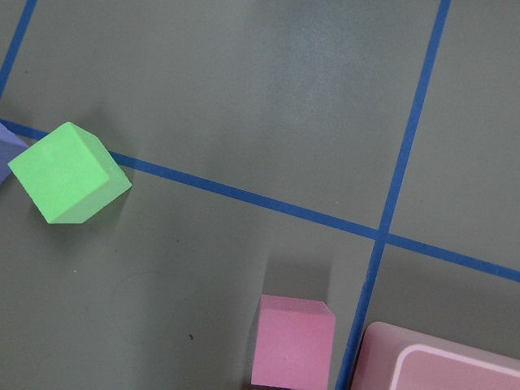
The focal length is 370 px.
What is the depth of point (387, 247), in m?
0.359
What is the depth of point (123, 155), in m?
0.366
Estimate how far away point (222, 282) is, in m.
0.357
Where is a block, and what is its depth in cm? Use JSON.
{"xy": [67, 172], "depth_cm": 30.4}
